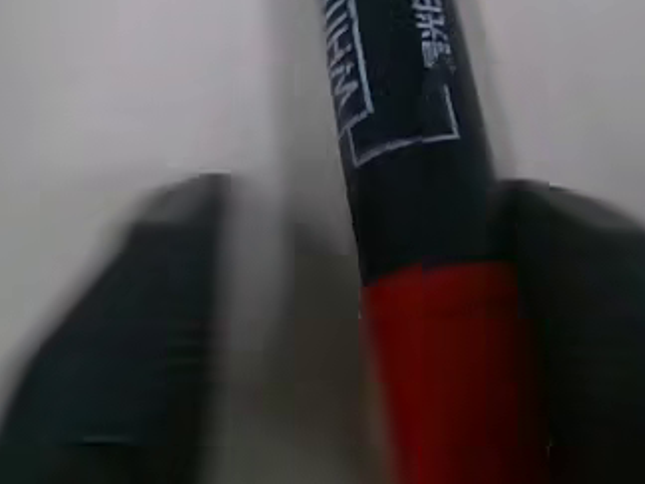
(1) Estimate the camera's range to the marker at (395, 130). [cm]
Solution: 9.4 centimeters
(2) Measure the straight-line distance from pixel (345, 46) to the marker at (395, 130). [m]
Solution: 0.014 meters
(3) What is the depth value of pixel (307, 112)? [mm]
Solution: 110 millimeters
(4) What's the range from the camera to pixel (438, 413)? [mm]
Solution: 85 millimeters
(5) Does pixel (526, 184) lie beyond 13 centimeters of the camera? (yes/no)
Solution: no
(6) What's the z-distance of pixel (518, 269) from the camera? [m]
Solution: 0.089 meters
